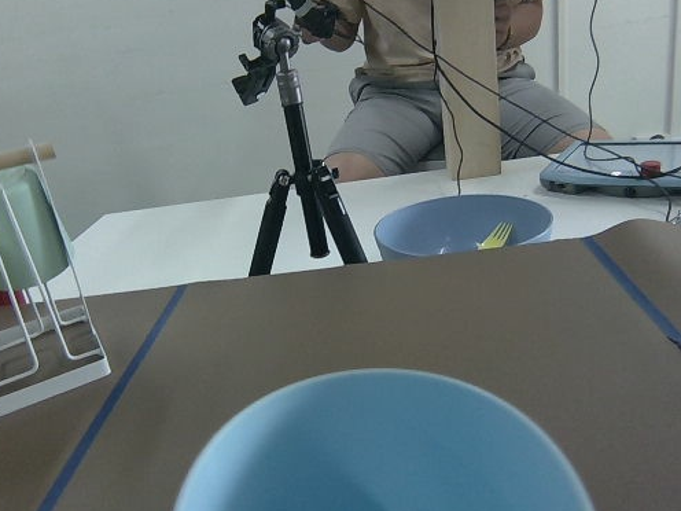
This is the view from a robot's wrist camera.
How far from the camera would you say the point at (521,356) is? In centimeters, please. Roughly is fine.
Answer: About 44cm.
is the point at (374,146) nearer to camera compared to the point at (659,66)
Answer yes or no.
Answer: Yes.
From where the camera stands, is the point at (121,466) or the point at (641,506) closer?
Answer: The point at (641,506).
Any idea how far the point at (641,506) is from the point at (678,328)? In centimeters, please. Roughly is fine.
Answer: About 18cm.
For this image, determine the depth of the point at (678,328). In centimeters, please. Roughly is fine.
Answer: About 45cm.
